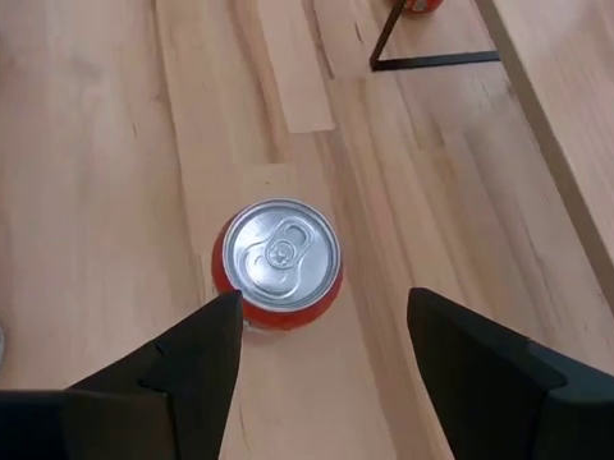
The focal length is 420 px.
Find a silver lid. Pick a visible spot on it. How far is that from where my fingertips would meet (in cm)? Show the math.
Where the fingertips would meet: pixel (331, 304), depth: about 10.9 cm
Silver lid: pixel (282, 244), depth: about 19.1 cm
Forward = object depth - fingertip depth = 19.1 - 10.9 = 8.2 cm
Right of the fingertips: about -1.5 cm
Down from the fingertips: about -1.3 cm
Straight-line distance = sqrt(forward^2 + right^2 + down^2) = sqrt(8.2^2 + (-1.5)^2 + (-1.3)^2) = 8.4 cm
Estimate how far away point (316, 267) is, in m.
0.19
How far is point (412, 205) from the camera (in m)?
0.35
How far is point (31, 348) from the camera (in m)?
0.27
